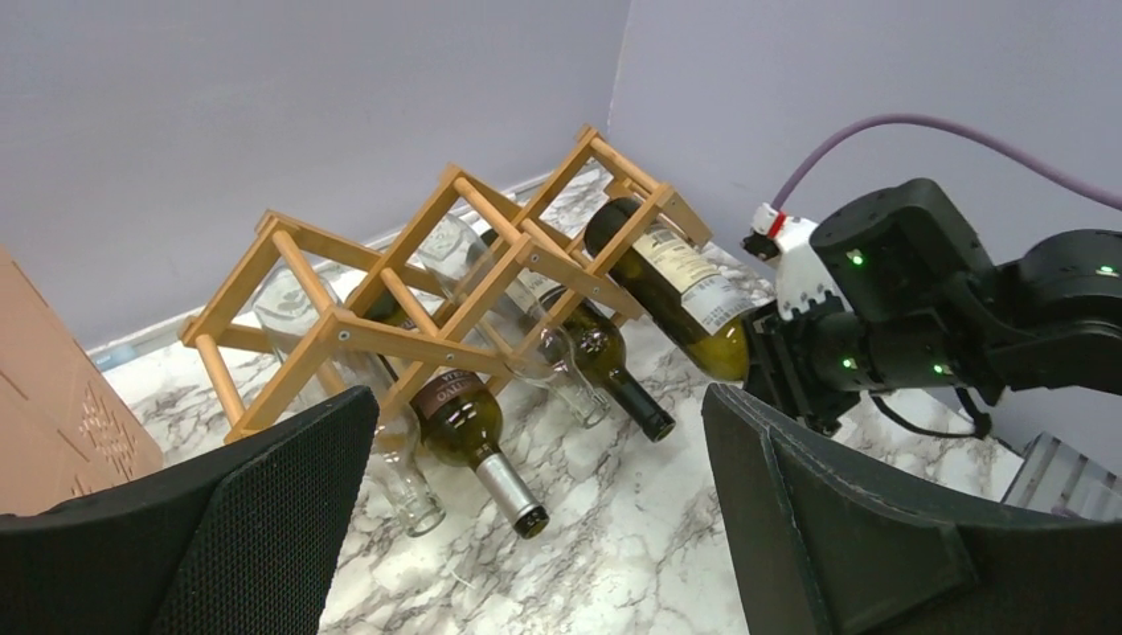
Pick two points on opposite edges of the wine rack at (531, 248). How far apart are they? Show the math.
True size ≈ 43.6 cm
Opposite edges: (198, 351), (697, 218)
Size in the image = sqrt((697 - 198)^2 + (351 - 218)^2) = 516 px
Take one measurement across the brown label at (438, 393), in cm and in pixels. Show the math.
True size ≈ 5.6 cm
Opposite edges: (415, 405), (475, 375)
Size in the image = sqrt((475 - 415)^2 + (405 - 375)^2) = 67 px
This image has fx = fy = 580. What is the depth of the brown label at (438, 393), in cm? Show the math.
Depth = focal length * true size / size in the image = 580 * 5.6 / 67 = 48.5 cm
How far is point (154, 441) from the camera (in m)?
0.52
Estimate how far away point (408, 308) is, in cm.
47.9
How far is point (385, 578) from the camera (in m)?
0.48
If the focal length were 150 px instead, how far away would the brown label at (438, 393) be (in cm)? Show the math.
Depth = focal length * true size / size in the image = 150 * 5.6 / 67 = 12.5 cm
